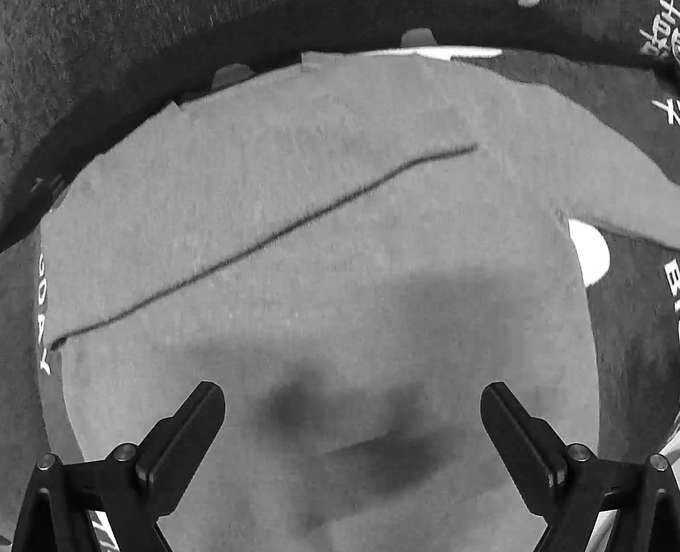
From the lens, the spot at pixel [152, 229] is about 22.5 cm away.
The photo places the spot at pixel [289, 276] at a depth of 21.0 cm.
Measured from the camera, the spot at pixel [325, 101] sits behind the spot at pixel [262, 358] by 4.7 cm.
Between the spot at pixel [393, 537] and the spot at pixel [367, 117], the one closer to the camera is the spot at pixel [393, 537].
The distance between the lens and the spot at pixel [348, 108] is 24.0 cm.
